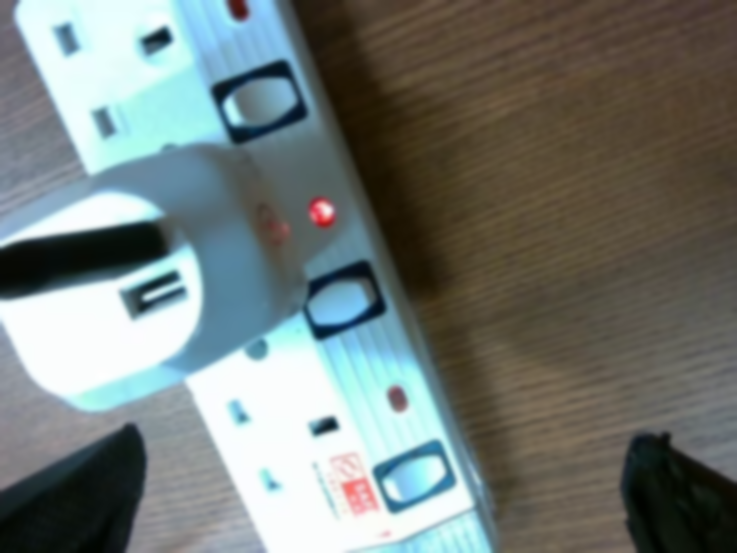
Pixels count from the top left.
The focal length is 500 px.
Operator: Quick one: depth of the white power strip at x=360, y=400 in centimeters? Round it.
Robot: 13cm
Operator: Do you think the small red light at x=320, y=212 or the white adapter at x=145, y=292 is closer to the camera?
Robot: the white adapter
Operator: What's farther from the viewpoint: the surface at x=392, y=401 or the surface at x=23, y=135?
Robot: the surface at x=23, y=135
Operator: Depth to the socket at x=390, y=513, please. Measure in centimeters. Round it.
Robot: 14cm
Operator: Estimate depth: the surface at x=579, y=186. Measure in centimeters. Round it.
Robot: 13cm
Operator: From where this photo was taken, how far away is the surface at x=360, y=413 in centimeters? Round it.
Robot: 13cm
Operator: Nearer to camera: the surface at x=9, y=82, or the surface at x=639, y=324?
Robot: the surface at x=639, y=324
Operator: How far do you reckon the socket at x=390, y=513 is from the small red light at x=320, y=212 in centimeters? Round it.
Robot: 9cm
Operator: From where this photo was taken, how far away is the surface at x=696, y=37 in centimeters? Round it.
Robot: 12cm
